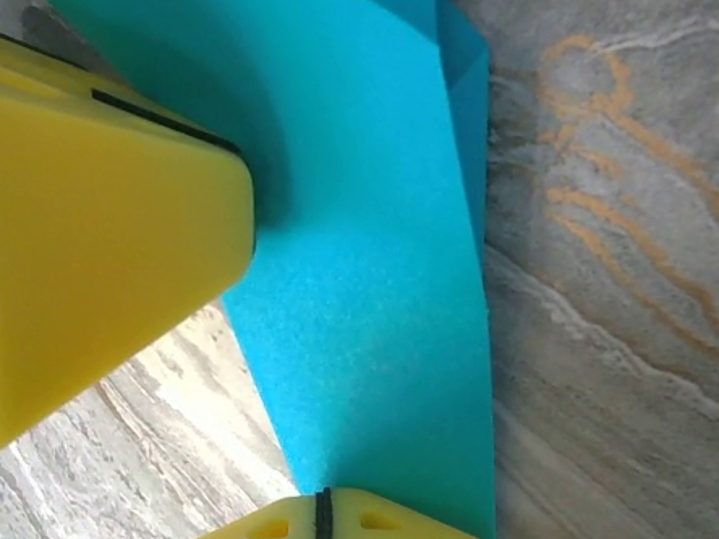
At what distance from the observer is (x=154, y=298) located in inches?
2.61

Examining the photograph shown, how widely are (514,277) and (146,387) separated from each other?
7.4 cm

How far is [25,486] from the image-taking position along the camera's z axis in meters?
0.150

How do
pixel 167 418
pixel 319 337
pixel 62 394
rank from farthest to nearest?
pixel 167 418
pixel 319 337
pixel 62 394

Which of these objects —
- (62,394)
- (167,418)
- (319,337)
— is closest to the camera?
(62,394)

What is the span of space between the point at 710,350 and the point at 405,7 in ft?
0.159

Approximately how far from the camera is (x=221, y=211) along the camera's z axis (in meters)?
0.072

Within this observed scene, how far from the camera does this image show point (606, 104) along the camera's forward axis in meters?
0.066

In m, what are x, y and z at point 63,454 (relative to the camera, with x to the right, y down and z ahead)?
(-0.067, 0.042, 0.137)

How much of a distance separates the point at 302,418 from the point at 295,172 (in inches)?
1.41

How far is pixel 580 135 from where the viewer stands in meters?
0.068

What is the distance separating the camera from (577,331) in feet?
0.238

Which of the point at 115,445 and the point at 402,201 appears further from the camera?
the point at 115,445

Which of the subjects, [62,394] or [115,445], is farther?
[115,445]

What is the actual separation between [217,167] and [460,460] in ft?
0.154

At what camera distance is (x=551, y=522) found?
3.13 inches

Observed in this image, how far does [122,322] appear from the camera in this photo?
63mm

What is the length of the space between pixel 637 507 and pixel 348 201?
0.049m

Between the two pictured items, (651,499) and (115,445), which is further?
(115,445)

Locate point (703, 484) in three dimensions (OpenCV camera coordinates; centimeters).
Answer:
(3.7, 2.3, 6.9)

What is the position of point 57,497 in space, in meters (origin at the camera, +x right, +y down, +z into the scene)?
(-0.071, 0.054, 0.142)

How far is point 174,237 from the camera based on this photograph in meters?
0.067

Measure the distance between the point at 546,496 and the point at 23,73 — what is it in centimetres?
7.9
